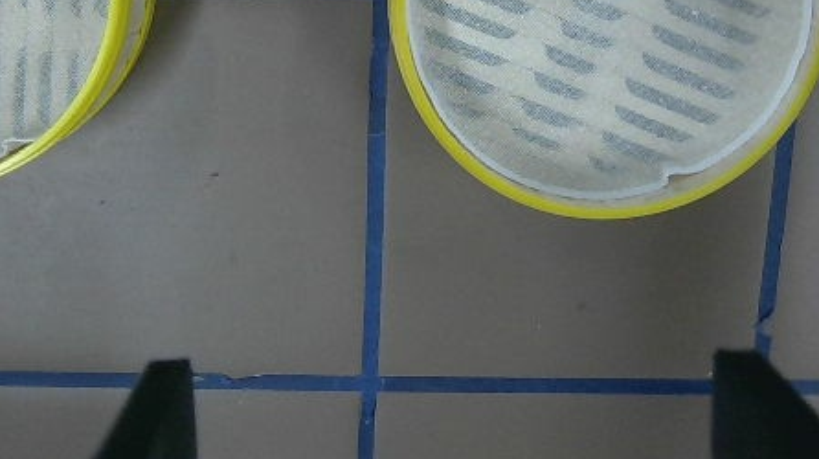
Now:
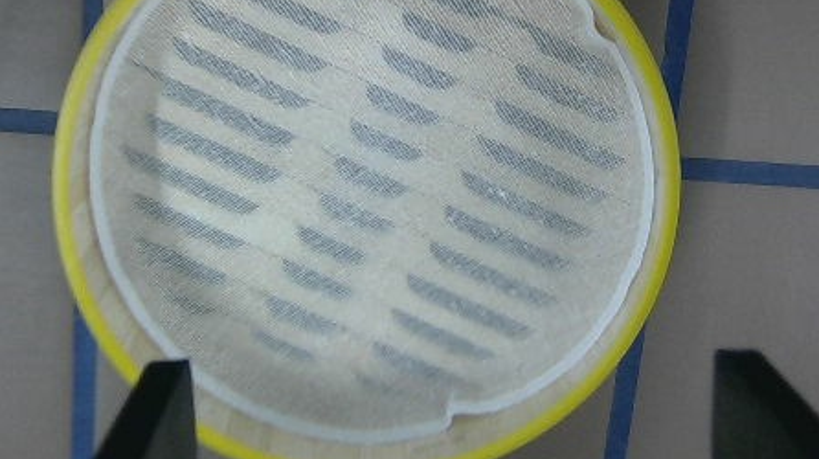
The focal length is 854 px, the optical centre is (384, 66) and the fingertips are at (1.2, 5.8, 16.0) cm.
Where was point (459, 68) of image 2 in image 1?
out of view
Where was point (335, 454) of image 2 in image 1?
[587, 204]
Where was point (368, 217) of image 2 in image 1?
[596, 36]
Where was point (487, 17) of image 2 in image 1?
out of view
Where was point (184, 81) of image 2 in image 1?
out of view
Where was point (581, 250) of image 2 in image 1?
[754, 52]
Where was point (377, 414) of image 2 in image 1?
[610, 182]
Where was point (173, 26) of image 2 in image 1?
out of view
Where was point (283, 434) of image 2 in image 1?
[547, 194]
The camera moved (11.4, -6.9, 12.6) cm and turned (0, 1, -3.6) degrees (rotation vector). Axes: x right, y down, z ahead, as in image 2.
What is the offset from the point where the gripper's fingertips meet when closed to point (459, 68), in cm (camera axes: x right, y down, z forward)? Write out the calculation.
Same point in image 1: out of view, so can't triangulate
Depth by eye ≈ 33.0 cm
Right of the camera = (x − centre x) × depth ÷ focal length = (459 − 384) × 33.0 ÷ 854 = 2.9 cm
Down from the camera = (y − centre y) × depth ÷ focal length = (68 − 66) × 33.0 ÷ 854 = 0.1 cm
Offset = (right, down, depth) − fingertips = (2.9, 0.1, 33.0) − (1.2, 5.8, 16.0) = (1.7, -5.7, 17.0) cm
Is that point where the fingertips would close? no
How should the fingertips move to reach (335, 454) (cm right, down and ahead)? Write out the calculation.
Same point in image 1: (587, 204)
Lens distortion: small
Corrected for the turn = (587, 204) rotated by (0, -1, 3.6) degrees = (562, 215)
Disparity in y = 215 − 454 = -239 px
Pixels from centre = 215 − 66 = 149 px
Depth = (focal length × move down − pixels from centre × move ahead) ÷ disparity = (854 × (-6.9) − 149 × 12.6) ÷ (-239) = (-5892.6 − 1877.4) ÷ (-239) = -7770 ÷ (-239) = 32.5 cm
Right of the camera = (x − centre x) × depth ÷ focal length = (335 − 384) × 32.5 ÷ 854 = -1.9 cm
Down from the camera = (y − centre y) × depth ÷ focal length = (454 − 66) × 32.5 ÷ 854 = 14.8 cm
Offset = (right, down, depth) − fingertips = (-1.9, 14.8, 32.5) − (1.2, 5.8, 16.0) = (-3.1, 9.0, 16.5) cm
Is that point where the fingertips would close? no
